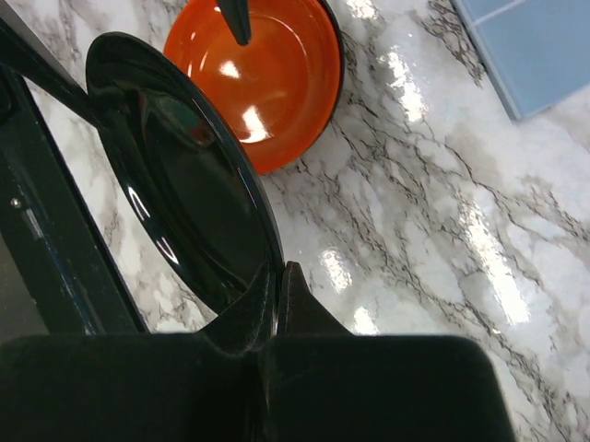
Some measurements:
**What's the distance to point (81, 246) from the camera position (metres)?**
Close to 0.397 m.

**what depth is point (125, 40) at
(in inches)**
About 5.5 in from the camera.

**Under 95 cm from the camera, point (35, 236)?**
Yes.

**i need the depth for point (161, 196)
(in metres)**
It's about 0.199 m away.

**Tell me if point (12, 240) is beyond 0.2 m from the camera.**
Yes.

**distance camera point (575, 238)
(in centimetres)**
Somewhere near 25.2 cm.

